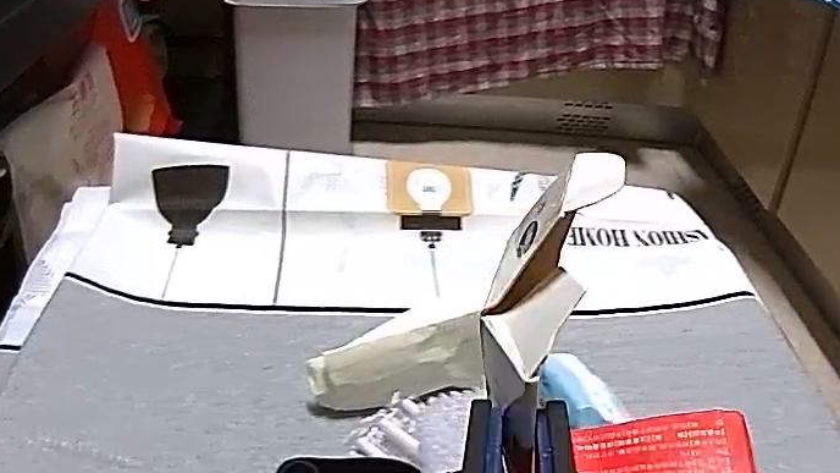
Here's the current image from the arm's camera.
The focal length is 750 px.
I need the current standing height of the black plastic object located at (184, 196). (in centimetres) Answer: 2.5 centimeters
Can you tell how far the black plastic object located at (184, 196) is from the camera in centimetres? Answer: 46.2 centimeters
